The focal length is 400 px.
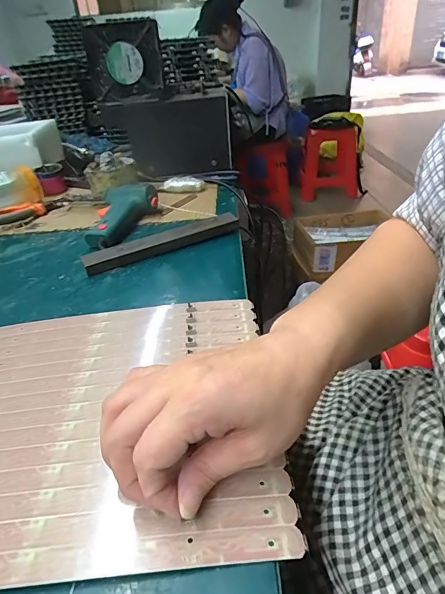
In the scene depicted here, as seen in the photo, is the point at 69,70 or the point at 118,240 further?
the point at 69,70

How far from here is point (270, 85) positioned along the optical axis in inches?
103.96

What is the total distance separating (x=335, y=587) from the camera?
0.286 m

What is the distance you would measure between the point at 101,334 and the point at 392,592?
0.967 ft

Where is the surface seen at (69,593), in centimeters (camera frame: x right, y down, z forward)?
(-7.8, 15.0, 20.5)

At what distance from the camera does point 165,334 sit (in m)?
0.371

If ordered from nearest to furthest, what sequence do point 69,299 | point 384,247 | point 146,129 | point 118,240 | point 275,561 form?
point 275,561, point 384,247, point 69,299, point 118,240, point 146,129

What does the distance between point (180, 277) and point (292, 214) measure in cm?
240.4

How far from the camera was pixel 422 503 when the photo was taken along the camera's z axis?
254 millimetres

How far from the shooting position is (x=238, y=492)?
0.239m

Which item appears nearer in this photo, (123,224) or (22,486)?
(22,486)

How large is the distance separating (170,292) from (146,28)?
0.585 meters

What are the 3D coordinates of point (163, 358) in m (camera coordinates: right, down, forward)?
(-0.051, 0.053, 0.347)

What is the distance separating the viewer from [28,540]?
22.5 cm

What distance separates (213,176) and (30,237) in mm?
352

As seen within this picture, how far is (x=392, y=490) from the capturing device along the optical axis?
278mm

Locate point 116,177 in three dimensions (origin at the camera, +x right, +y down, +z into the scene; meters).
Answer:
(-0.182, -0.204, 0.689)

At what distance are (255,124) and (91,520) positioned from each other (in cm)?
265.2

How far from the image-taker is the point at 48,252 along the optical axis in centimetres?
57.7

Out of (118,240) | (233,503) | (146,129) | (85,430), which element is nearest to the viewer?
(233,503)

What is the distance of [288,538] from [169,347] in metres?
0.183

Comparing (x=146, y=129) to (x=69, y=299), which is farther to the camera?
(x=146, y=129)

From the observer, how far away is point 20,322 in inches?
16.66
